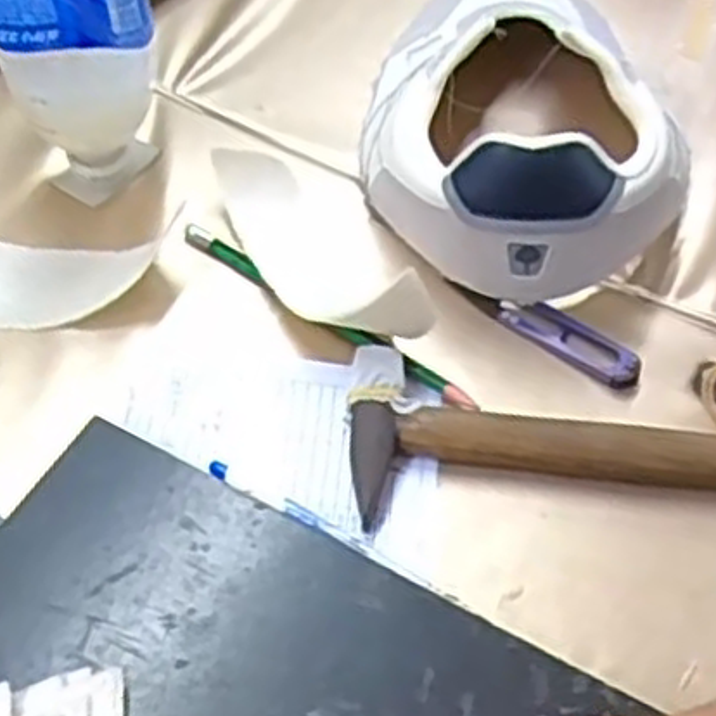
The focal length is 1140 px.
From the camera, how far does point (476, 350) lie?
529mm

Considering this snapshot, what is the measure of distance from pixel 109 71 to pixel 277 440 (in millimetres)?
183

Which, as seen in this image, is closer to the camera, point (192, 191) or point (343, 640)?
point (343, 640)

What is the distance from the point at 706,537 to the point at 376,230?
0.712 ft

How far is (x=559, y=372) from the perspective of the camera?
524 mm

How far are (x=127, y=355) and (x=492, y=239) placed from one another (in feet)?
0.570

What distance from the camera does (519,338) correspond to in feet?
1.754

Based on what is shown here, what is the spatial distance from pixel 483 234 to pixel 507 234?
0.011 meters

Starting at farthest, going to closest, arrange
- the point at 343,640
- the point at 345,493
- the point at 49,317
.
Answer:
the point at 49,317
the point at 345,493
the point at 343,640

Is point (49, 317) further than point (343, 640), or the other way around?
point (49, 317)

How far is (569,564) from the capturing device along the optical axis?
1.541 feet

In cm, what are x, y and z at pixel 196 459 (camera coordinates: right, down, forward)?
(-6.9, 4.3, 48.9)

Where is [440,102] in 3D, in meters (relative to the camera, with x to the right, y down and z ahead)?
(0.039, -0.121, 0.540)

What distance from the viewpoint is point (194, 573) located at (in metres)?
0.435

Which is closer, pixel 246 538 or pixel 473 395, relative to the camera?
pixel 246 538

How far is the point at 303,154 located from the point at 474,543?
243mm

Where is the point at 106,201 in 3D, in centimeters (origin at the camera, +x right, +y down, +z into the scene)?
(-12.8, -8.0, 58.2)

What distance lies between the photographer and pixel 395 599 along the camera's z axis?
433 millimetres

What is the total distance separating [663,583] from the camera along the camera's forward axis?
46.7cm

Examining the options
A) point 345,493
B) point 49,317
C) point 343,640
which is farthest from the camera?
point 49,317

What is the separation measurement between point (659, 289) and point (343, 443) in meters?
0.183

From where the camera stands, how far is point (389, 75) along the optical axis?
627 millimetres

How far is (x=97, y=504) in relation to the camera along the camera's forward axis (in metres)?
0.453
